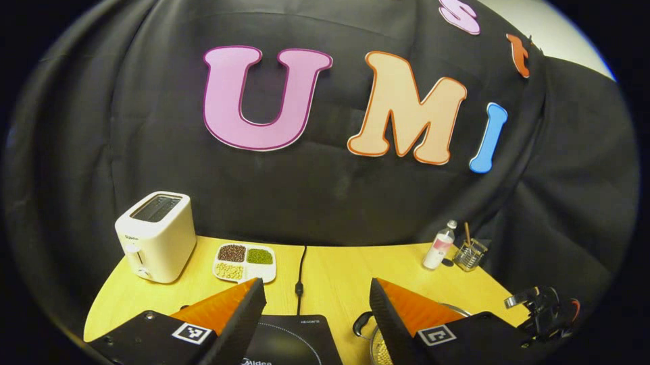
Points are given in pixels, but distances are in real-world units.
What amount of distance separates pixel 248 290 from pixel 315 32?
1.881 ft

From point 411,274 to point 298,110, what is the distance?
23.15 inches

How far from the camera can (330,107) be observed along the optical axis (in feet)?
1.572

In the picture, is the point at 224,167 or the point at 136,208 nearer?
the point at 136,208

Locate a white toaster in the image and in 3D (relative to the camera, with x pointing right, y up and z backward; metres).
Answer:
(155, 236), at (-0.320, -0.115, -0.302)

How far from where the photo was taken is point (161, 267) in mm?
315

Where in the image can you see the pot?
(382, 355)

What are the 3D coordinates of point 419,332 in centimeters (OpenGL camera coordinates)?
(4.0, -7.1, -6.2)

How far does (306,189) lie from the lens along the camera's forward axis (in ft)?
1.810

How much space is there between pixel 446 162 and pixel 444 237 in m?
0.256

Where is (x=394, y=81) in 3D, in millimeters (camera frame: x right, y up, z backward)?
(174, 286, -467)

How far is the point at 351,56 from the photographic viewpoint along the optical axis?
438mm

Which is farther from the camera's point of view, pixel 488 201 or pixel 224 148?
pixel 488 201

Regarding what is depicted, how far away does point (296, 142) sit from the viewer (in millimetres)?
498

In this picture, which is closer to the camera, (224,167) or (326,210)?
(224,167)

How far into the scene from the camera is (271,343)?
0.247 meters

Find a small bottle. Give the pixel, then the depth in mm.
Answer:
(440,245), 538 mm

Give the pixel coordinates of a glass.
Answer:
(469,254)

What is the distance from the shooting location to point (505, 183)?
69.9 centimetres

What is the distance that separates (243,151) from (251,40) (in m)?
0.318

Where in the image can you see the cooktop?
(285, 364)

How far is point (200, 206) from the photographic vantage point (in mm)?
518
